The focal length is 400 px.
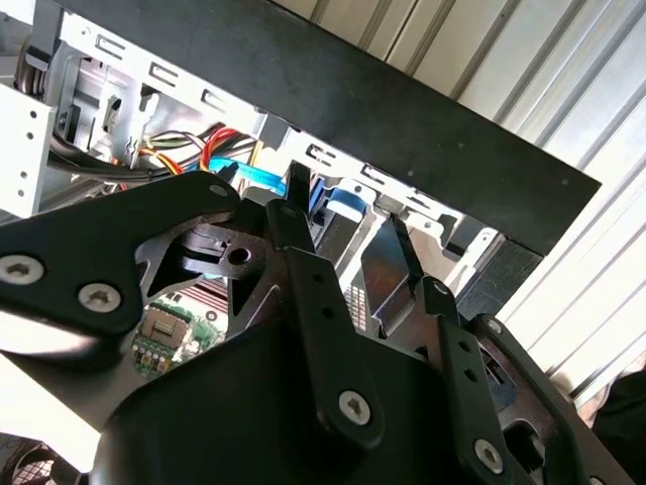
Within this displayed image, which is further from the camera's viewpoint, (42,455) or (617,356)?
(617,356)

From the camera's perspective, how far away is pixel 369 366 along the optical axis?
3.28 inches

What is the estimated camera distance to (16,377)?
6.1 centimetres

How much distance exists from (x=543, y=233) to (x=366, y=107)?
0.089 metres

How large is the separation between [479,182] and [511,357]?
7.3 centimetres

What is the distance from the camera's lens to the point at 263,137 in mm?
162

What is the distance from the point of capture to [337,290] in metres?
0.090

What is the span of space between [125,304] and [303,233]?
0.057 metres

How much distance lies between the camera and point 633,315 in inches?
14.57

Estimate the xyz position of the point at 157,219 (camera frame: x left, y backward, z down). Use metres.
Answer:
(0.036, -0.088, -0.005)

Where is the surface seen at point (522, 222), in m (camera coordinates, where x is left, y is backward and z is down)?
(-0.081, -0.161, -0.007)

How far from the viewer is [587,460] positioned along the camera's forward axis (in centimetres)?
8.4

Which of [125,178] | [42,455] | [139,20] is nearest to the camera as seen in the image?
[139,20]

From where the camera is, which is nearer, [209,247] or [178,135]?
[209,247]

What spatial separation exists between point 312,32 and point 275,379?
11.9 centimetres

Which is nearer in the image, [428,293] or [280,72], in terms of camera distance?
[428,293]

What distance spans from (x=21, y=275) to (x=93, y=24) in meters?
0.127

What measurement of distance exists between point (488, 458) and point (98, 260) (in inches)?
3.05

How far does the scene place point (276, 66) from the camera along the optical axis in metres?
0.145

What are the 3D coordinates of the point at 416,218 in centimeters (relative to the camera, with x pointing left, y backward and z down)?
(-4.3, -18.1, -1.0)

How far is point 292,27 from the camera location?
139mm

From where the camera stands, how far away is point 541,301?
0.374 m

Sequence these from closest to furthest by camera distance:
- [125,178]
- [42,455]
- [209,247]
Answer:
[209,247] < [125,178] < [42,455]
